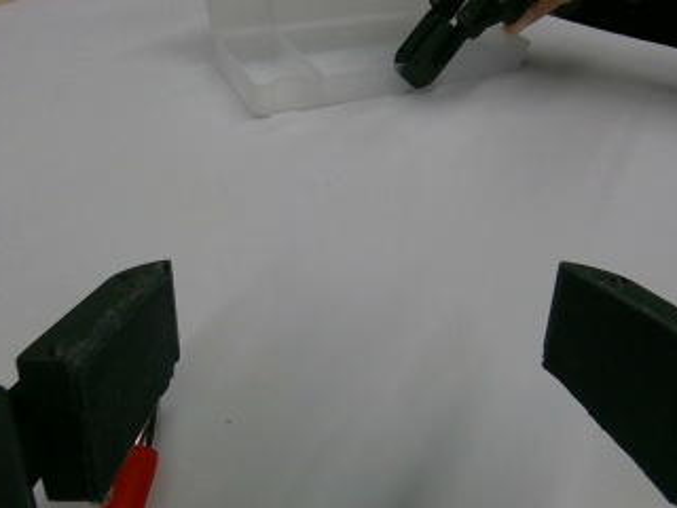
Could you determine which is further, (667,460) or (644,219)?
(644,219)

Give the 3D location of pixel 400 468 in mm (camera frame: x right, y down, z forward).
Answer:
(19, 67, 144)

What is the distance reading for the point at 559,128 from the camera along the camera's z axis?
0.964 feet

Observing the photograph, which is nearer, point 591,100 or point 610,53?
point 591,100

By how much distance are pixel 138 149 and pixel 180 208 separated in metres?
0.054

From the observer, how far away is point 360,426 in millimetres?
151

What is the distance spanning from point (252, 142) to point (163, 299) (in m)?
0.181

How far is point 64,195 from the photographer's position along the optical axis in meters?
0.209

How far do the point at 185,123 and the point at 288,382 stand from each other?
0.170 metres

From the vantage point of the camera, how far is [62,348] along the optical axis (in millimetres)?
63

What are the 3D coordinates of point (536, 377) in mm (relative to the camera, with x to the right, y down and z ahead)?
(72, 46, 171)

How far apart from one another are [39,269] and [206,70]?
18.1 centimetres

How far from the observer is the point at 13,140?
0.765 ft

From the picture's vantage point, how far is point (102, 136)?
9.55 inches

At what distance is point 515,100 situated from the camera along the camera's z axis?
315mm

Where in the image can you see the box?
[297,68]

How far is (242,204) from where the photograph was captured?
0.218 m

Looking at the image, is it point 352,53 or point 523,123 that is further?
point 352,53
